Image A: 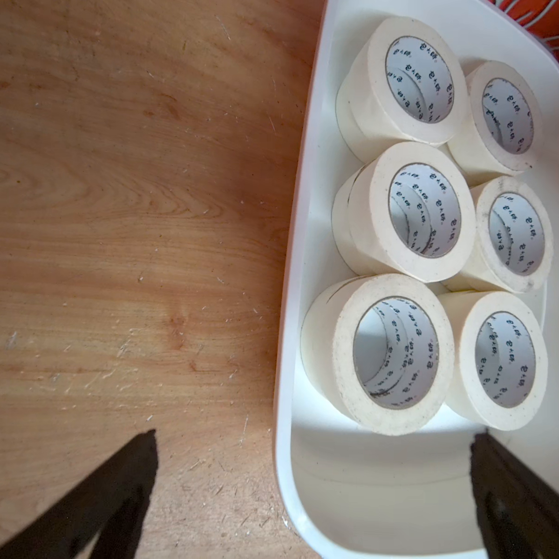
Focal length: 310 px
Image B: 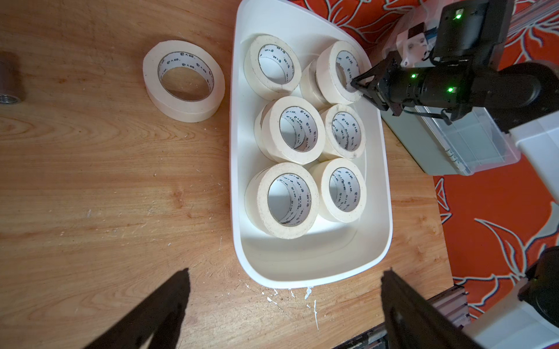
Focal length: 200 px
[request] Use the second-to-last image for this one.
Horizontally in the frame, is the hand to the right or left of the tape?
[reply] Left.
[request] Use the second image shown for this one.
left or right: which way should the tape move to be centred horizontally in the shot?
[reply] Right.
